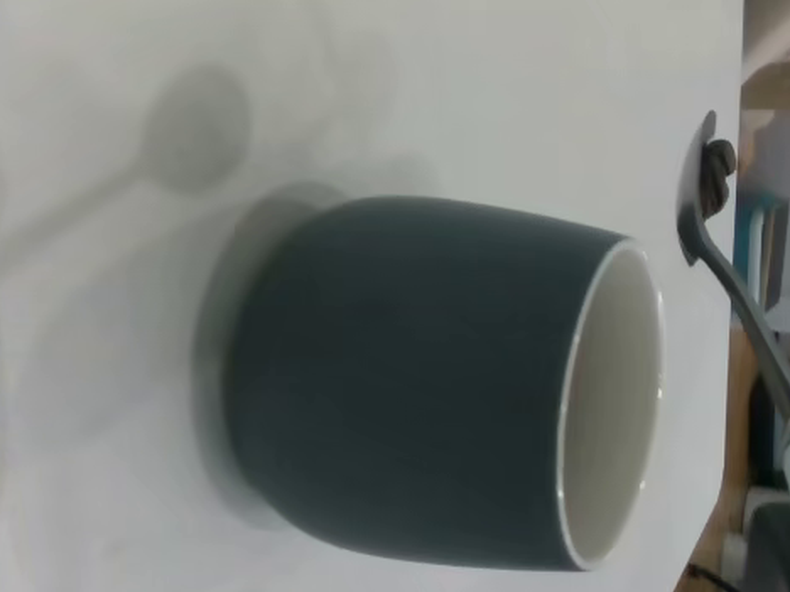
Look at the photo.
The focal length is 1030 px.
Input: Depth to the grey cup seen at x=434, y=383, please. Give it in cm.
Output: 23.1 cm
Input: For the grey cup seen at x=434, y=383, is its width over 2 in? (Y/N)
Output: Y
